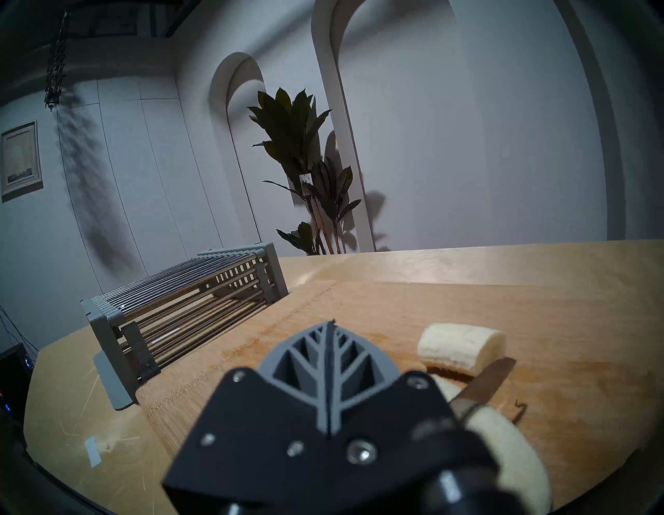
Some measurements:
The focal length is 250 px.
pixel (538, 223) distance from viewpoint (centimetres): 104
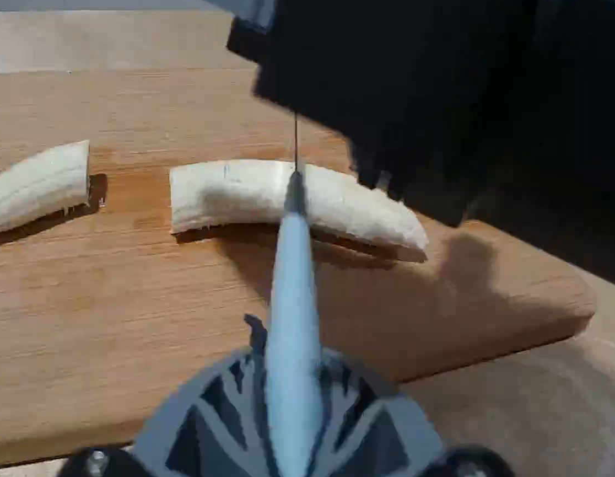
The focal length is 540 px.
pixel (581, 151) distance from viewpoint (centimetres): 8
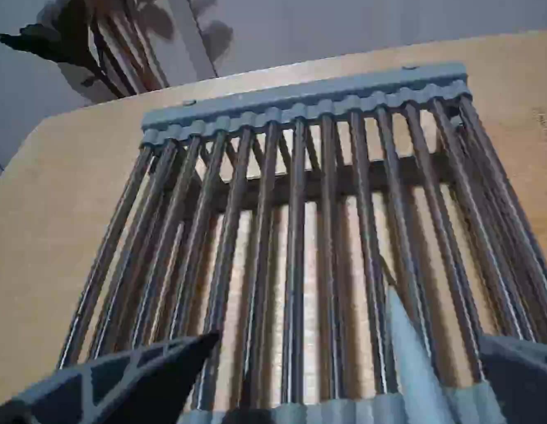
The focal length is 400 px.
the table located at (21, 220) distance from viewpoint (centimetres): 40
